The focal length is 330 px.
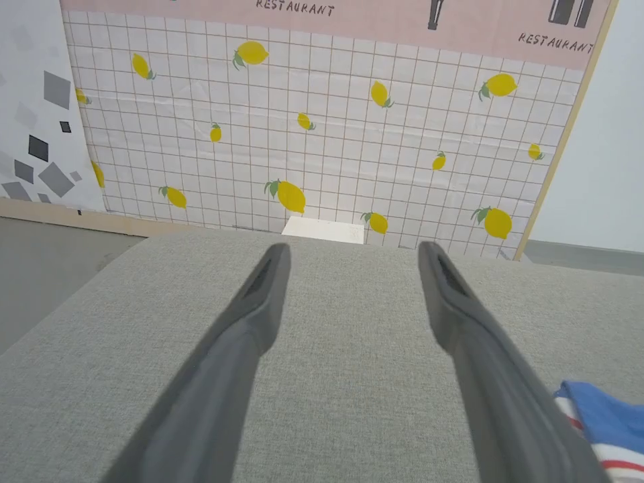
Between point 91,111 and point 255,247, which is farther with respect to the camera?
point 91,111

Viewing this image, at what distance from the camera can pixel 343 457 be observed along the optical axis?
0.643 ft

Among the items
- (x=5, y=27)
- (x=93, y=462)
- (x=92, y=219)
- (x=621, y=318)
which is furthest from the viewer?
(x=92, y=219)

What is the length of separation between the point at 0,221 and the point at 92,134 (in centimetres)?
49.0

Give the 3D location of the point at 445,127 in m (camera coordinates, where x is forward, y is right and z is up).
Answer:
(0.739, 0.282, 0.263)

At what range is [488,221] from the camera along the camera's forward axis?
834mm

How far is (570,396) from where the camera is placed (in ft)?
0.76

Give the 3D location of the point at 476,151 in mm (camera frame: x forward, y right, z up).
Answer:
(754, 363, 214)

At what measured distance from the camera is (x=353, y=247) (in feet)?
1.34

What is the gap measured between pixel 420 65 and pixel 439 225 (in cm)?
39.2

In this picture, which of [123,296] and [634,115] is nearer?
[123,296]

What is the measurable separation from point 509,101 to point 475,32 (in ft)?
0.54

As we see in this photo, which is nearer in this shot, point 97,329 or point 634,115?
point 97,329

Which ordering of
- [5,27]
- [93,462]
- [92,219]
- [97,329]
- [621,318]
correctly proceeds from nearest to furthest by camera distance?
1. [93,462]
2. [97,329]
3. [621,318]
4. [5,27]
5. [92,219]

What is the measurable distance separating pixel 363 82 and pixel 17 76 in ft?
2.77

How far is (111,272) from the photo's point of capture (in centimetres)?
36.1

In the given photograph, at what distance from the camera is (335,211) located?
0.88 m

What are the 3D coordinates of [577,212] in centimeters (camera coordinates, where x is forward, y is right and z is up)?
(95.9, 78.0, 8.9)

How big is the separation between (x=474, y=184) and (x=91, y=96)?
37.85 inches

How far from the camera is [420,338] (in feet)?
0.92

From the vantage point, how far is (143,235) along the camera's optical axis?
994 millimetres

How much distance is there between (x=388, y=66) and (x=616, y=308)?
0.60 m

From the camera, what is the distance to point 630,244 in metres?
0.99
